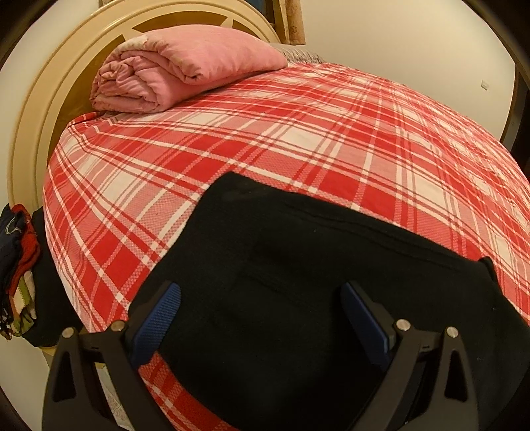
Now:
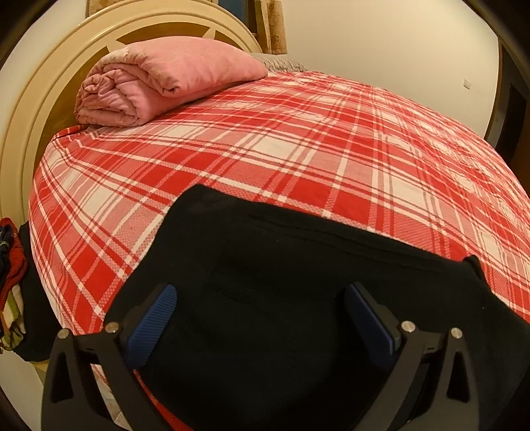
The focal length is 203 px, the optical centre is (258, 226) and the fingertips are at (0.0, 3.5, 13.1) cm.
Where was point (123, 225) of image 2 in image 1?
[148, 211]
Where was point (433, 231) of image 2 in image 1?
[451, 231]
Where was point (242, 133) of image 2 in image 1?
[268, 122]
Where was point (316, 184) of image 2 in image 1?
[344, 177]
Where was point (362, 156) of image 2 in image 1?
[386, 152]
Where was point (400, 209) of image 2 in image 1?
[422, 207]
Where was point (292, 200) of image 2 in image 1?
[322, 192]
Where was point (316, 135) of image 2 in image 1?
[341, 128]
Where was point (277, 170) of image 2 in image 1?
[306, 161]
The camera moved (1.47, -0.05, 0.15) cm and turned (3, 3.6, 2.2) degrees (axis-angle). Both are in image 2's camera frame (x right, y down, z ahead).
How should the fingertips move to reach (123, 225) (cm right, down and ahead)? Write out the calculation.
In image 1: (148, 211)
Lens distortion: too large to triangulate
Depth ≈ 16.8 cm
Right of the camera ≈ -13.4 cm
Down from the camera ≈ 0.0 cm
Offset = (right, down, depth) − fingertips = (-13.4, 0.0, 16.8) − (0.0, 3.5, 13.1) = (-13.4, -3.5, 3.7) cm
Between the fingers? no
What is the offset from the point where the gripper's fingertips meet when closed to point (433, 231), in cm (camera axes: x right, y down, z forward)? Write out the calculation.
In image 1: (451, 231)
Lens distortion: too large to triangulate
Depth ≈ 14.5 cm
Right of the camera ≈ 17.1 cm
Down from the camera ≈ 0.5 cm
Offset = (right, down, depth) − fingertips = (17.1, 0.5, 14.5) − (0.0, 3.5, 13.1) = (17.1, -3.0, 1.4) cm
Between the fingers? no
